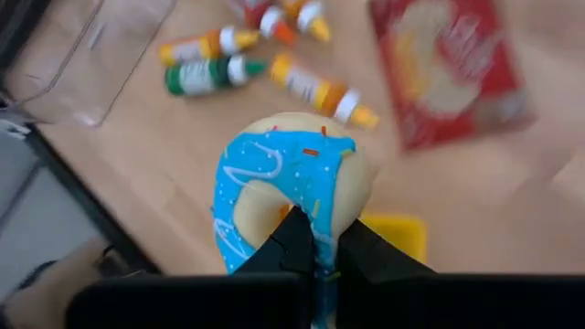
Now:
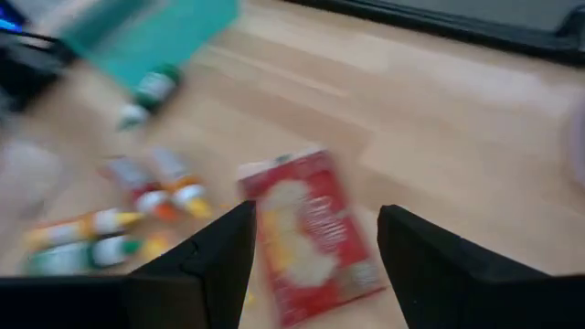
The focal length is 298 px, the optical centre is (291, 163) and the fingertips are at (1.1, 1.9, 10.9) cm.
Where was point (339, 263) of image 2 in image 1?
[480, 92]
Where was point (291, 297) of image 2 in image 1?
[419, 123]
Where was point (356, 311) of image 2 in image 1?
[491, 144]
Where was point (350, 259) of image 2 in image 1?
[494, 88]
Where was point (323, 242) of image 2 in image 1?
[463, 69]
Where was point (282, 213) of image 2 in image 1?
[418, 36]
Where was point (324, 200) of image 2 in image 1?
[472, 21]
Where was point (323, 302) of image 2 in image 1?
[454, 132]
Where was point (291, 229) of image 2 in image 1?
[426, 54]
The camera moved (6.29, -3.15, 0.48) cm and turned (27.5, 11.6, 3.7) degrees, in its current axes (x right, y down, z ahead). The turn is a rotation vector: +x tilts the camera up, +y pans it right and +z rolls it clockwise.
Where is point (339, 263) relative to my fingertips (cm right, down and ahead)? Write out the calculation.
Match in image 1: (480, 92)
Lens distortion: small
Corrected for the turn = (480, 92) rotated by (-27.5, -11.6, -3.7) degrees = (403, 229)
Disparity in x = 403 - 339 = 64 px
Pixels from centre = 403 - 291 = 112 px
Depth = (focal length × move right - pixels from centre × move ahead) / disparity = (298 × 6.29 - 112 × 0.48) / 64 = (1874.42 - 53.76) / 64 = 1820.66 / 64 = 28.4 cm
Right of the camera = (x - centre x) × depth / focal length = (339 - 291) × 28.4 / 298 = 4.6 cm
Down from the camera = (y - centre y) × depth / focal length = (263 - 163) × 28.4 / 298 = 9.5 cm
From the fingertips = (right, down, depth) - fingertips = (4.6, 9.5, 28.4) - (1.1, 1.9, 10.9) = (3.5, 7.6, 17.5) cm
Would the fingertips close on that exact spot? no
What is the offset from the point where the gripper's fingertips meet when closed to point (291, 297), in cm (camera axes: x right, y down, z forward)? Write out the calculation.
Match in image 1: (419, 123)
Lens distortion: small
Corrected for the turn = (419, 123) rotated by (-27.5, -11.6, -3.7) degrees = (358, 262)
Disparity in x = 358 - 291 = 67 px
Pixels from centre = 358 - 291 = 67 px
Depth = (focal length × move right - pixels from centre × move ahead) / disparity = (298 × 6.29 - 67 × 0.48) / 67 = (1874.42 - 32.16) / 67 = 1842.26 / 67 = 27.5 cm
Right of the camera ≈ -0.1 cm
Down from the camera ≈ 12.5 cm
From the fingertips = (right, down, depth) - fingertips = (-0.1, 12.5, 27.5) - (1.1, 1.9, 10.9) = (-1.2, 10.6, 16.6) cm
Would the fingertips close on that exact spot? no
